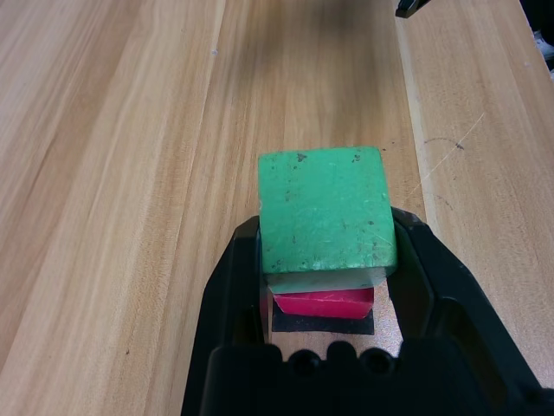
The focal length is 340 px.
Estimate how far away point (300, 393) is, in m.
0.06
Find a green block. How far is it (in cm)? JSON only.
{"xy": [327, 227], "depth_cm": 9.9}
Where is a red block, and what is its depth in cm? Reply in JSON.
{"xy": [335, 303], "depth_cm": 13.1}
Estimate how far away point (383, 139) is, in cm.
21.2
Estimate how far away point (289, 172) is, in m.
0.11
